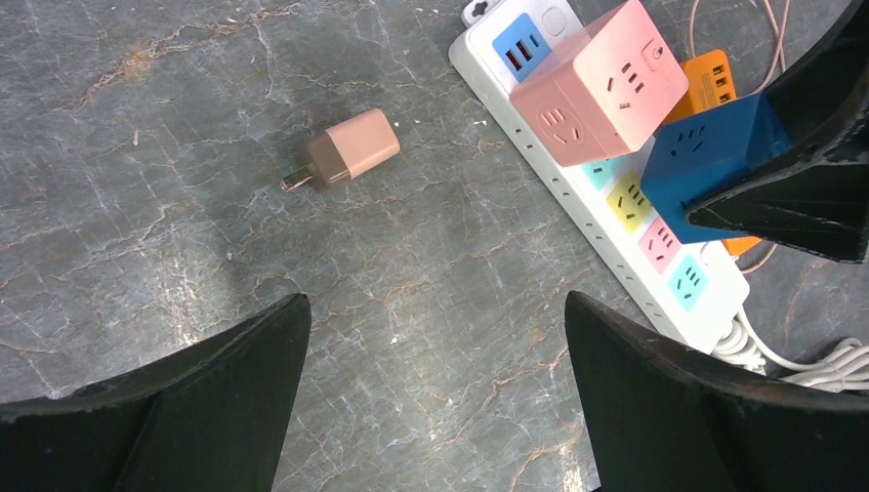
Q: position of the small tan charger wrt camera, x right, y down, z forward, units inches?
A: [-1.6, -2.0, 8.7]
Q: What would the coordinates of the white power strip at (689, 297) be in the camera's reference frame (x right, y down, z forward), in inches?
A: [7.4, 1.5, 13.1]
